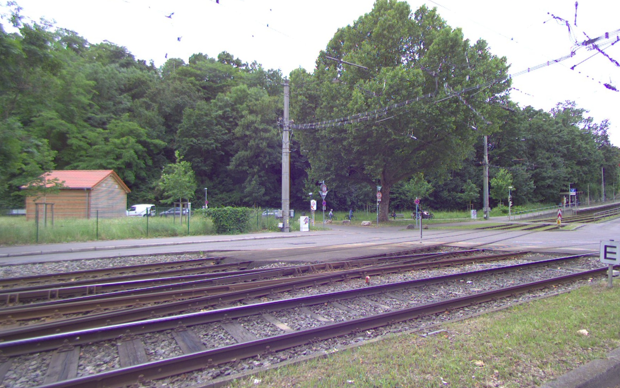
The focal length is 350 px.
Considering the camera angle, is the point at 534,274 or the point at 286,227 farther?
the point at 286,227

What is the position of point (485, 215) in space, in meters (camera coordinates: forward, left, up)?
(45.78, -23.37, -2.81)

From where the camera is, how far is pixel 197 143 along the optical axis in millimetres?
49980

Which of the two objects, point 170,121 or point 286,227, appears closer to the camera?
point 286,227

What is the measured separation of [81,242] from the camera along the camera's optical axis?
16.5 m

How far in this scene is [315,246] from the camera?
44.2ft

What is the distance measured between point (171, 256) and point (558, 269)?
11198mm

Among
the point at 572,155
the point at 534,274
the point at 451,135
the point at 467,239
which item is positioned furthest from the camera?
the point at 572,155

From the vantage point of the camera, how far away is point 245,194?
5421 centimetres

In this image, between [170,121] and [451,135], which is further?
[170,121]

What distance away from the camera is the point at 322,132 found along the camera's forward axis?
34.4 meters

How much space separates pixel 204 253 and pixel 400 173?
28.9 m

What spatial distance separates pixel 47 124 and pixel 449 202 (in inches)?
2407

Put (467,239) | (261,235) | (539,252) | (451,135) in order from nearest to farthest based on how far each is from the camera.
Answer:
(539,252) < (467,239) < (261,235) < (451,135)

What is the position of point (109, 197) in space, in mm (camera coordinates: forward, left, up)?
(33254, 19266, -314)

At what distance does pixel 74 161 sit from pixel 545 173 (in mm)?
77378

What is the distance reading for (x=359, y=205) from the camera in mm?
59892

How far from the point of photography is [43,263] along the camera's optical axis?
938 cm

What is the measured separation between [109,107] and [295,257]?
59445 millimetres

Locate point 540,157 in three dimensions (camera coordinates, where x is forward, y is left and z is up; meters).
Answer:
(60.60, -40.45, 6.11)

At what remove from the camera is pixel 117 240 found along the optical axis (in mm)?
17582

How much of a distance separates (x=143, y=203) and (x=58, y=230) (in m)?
27.5

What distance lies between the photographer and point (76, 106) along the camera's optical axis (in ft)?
169
